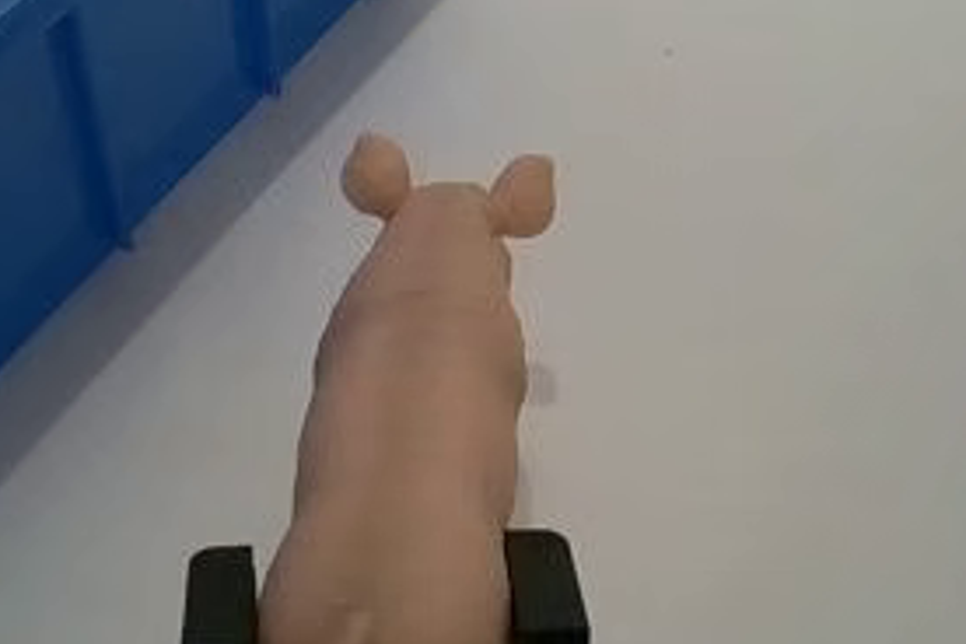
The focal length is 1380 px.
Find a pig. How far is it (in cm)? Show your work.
Pixel: (390, 586)
Edges: (300, 481), (513, 501)
Size in the image = √((513 − 300)² + (501 − 481)²) = 214 px
True size ≈ 2.6 cm
Depth = focal length × true size ÷ size in the image = 1380 × 2.6 ÷ 214 = 16.8 cm
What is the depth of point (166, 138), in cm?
24.7
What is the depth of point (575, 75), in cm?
27.9
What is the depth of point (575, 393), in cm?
23.0
